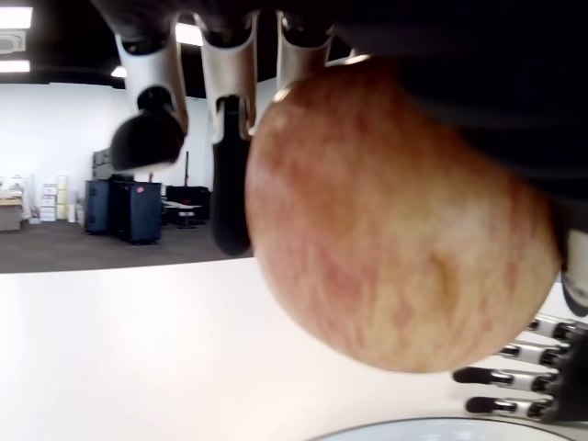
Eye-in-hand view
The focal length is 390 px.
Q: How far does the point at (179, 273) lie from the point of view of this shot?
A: roughly 61.9 centimetres
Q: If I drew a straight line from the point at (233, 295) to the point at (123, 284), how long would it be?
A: roughly 16.7 centimetres
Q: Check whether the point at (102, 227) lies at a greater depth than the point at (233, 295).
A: yes
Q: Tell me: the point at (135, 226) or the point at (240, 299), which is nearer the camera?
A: the point at (240, 299)
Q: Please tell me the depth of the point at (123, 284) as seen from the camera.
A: roughly 51.8 centimetres
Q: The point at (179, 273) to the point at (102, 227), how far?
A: roughly 427.3 centimetres
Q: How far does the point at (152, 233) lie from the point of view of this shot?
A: roughly 409.7 centimetres
